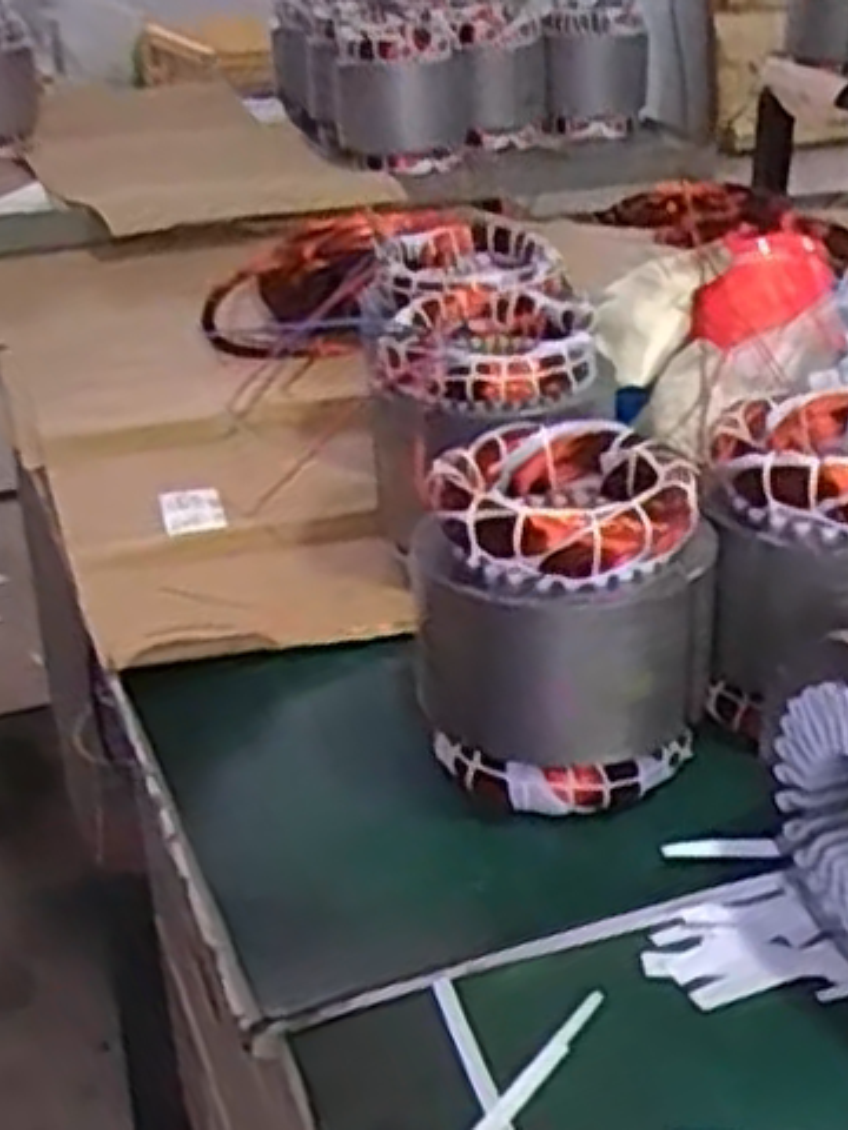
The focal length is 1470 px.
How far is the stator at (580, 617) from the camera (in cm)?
75.3
